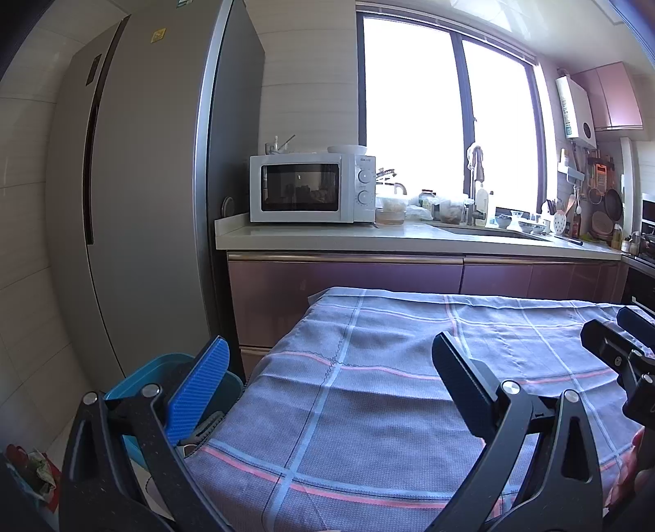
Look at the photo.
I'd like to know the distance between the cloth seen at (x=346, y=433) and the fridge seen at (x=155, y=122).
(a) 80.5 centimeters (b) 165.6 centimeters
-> (a) 80.5 centimeters
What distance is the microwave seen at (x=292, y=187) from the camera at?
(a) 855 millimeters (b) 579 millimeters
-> (a) 855 millimeters
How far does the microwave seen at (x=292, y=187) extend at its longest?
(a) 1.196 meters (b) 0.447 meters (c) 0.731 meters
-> (b) 0.447 meters
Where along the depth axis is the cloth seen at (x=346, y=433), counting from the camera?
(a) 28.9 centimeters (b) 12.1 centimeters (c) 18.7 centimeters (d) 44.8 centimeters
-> (c) 18.7 centimeters
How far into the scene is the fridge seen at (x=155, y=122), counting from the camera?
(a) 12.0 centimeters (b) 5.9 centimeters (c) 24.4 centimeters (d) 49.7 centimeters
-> (d) 49.7 centimeters
